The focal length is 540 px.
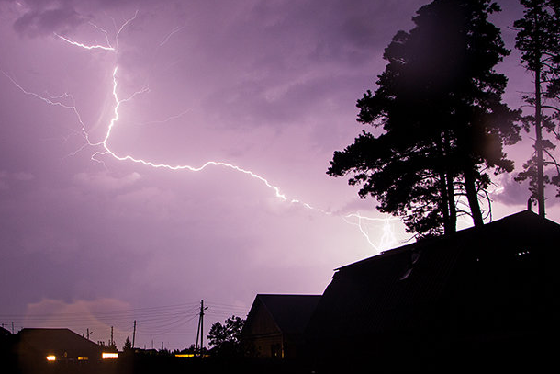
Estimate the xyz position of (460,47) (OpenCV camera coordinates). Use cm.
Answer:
(823, -636, 2427)

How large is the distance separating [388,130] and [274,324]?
961 inches

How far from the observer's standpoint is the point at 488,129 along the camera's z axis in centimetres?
2422

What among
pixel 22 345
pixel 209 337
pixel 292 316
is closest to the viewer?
pixel 22 345

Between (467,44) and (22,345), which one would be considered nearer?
(467,44)

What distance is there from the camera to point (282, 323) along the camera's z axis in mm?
44094

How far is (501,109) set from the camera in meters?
24.3

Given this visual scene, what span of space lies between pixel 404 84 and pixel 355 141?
11.4 ft

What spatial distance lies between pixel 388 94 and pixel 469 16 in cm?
509

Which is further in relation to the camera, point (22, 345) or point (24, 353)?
point (22, 345)

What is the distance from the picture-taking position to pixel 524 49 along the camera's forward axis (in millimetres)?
24448

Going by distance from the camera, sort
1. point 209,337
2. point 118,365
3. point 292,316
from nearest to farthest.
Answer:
1. point 118,365
2. point 292,316
3. point 209,337

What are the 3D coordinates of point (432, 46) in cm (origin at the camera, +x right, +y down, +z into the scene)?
(708, -649, 2464)

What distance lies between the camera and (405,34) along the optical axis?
25.7 meters

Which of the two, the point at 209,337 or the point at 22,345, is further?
the point at 209,337

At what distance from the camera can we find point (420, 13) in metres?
25.3

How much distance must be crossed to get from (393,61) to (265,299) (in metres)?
27.5

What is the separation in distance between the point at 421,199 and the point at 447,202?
1.17m

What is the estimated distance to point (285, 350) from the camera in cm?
4280

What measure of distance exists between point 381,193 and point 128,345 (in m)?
43.7

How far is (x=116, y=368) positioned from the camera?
2221cm

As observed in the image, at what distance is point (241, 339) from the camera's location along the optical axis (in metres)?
46.7

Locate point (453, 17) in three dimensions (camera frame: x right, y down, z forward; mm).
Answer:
(7944, -7739, 24369)
